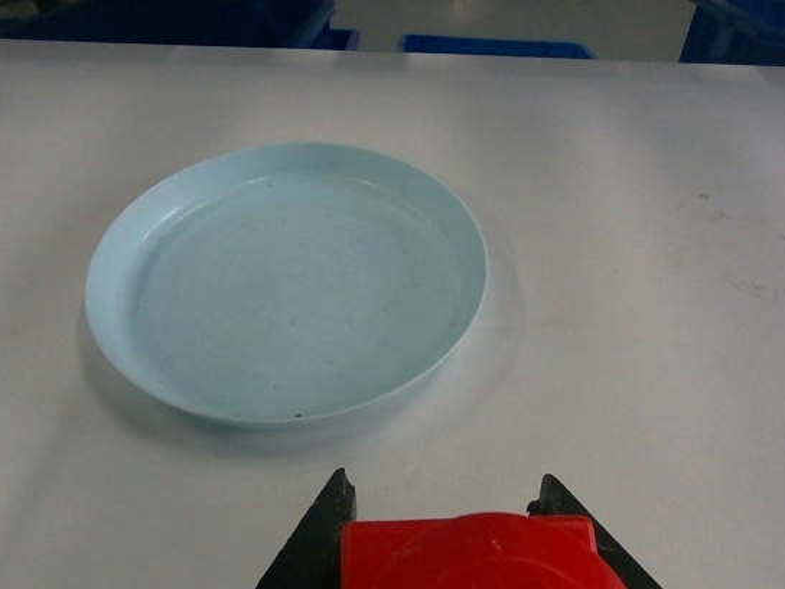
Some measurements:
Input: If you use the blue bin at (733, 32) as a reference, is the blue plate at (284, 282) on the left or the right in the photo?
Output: Left.
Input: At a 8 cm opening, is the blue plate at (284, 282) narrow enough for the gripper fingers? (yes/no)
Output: No.
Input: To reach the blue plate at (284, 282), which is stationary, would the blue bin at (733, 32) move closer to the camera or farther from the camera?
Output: Closer.
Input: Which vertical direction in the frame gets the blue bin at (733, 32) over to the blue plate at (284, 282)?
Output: Down.
